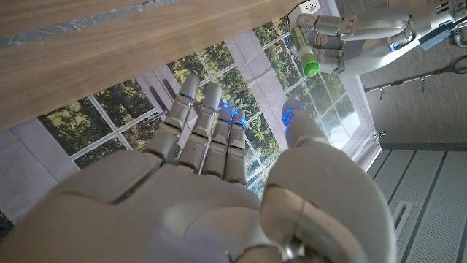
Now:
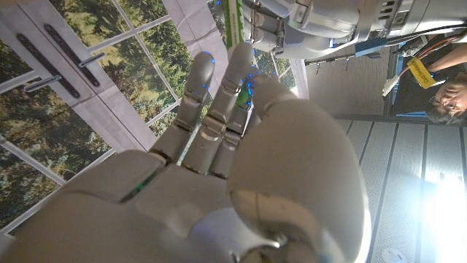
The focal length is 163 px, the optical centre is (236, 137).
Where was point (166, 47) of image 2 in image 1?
[233, 85]
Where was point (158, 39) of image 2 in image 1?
[227, 81]
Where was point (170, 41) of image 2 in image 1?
[235, 81]
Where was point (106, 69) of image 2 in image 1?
[193, 105]
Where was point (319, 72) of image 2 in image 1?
[383, 98]
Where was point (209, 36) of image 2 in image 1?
[266, 74]
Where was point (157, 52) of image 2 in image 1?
[226, 90]
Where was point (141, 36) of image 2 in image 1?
[216, 80]
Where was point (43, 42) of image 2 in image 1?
[161, 90]
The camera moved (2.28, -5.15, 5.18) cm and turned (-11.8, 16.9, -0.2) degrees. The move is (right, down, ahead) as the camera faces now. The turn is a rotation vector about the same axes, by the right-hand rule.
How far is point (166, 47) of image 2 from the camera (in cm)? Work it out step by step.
In image 1: (233, 85)
Lens distortion: small, but non-square pixels can throw off triangulation
Estimated depth ≈ 48.1 cm
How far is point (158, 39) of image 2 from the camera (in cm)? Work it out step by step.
In image 1: (227, 81)
Lens distortion: small, but non-square pixels can throw off triangulation
Estimated depth ≈ 46.5 cm
